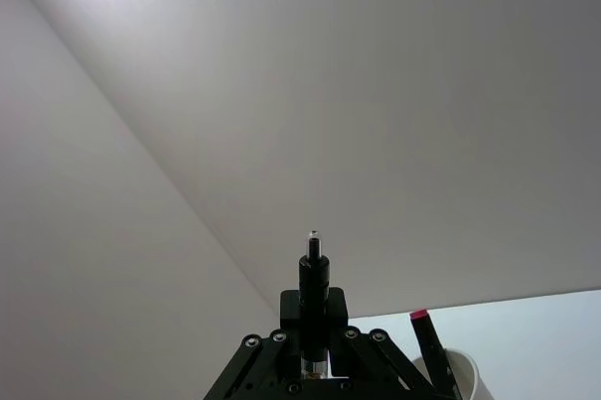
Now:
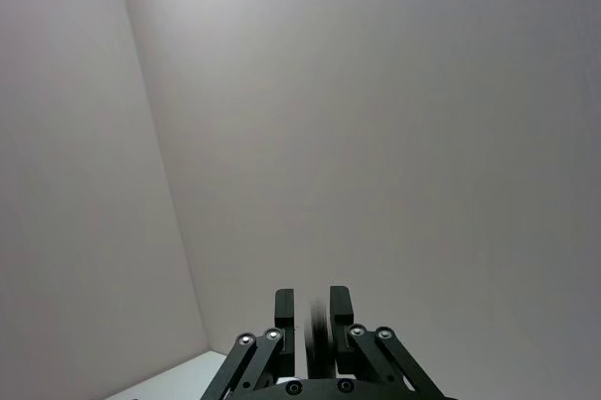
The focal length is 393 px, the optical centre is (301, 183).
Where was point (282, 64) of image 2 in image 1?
[238, 68]
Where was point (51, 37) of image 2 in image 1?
[26, 128]
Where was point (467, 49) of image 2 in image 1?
[386, 0]
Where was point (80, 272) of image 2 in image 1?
[147, 314]
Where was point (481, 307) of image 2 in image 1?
[484, 202]
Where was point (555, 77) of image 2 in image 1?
out of view
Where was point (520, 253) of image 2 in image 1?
[495, 148]
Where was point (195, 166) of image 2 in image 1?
[200, 184]
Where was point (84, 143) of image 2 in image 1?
[98, 206]
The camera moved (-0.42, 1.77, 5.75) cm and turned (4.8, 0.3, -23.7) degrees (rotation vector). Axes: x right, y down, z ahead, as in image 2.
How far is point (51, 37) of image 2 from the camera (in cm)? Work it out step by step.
In image 1: (26, 128)
Lens distortion: small
Without the rotation = (26, 128) rotated by (-4.8, -0.3, 23.7) degrees = (66, 56)
Parallax in y = 56 - 37 = 19 px
Pixels from centre = 56 - 183 = -127 px
Depth = (focal length · move down - pixels from centre · move ahead) / parallax = (393 · 1.77 - (-127) · 5.75) / 19 = (695.61 - (-730.25)) / 19 = 1425.86 / 19 = 75.0 cm
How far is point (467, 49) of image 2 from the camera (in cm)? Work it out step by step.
In image 1: (386, 0)
Lens distortion: small
Without the rotation = (386, 0) rotated by (-4.8, -0.3, 23.7) degrees = (439, 85)
Parallax in y = 85 - 49 = 36 px
Pixels from centre = 85 - 183 = -98 px
Depth = (focal length · move down - pixels from centre · move ahead) / parallax = (393 · 1.77 - (-98) · 5.75) / 36 = (695.61 - (-563.5)) / 36 = 1259.11 / 36 = 35.0 cm
